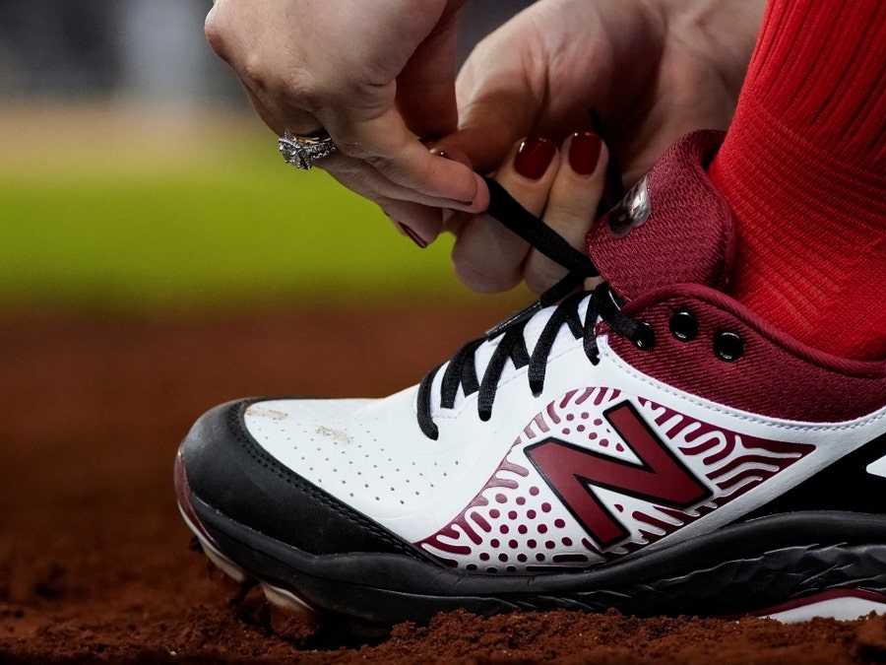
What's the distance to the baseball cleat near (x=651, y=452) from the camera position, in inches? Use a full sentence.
Looking through the camera, the baseball cleat near (x=651, y=452) is about 19.4 inches away.

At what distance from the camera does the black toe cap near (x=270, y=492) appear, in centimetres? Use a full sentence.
The black toe cap near (x=270, y=492) sits 52.4 centimetres from the camera.

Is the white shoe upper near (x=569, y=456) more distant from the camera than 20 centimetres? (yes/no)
Yes

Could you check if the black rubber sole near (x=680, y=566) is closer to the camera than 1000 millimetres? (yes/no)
Yes

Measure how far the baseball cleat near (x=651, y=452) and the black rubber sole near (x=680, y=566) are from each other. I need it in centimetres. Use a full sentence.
Between the baseball cleat near (x=651, y=452) and the black rubber sole near (x=680, y=566), the distance is 3.8 centimetres.

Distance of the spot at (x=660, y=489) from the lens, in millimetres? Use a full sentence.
Along the camera's viewing axis, the spot at (x=660, y=489) is 494 millimetres out.

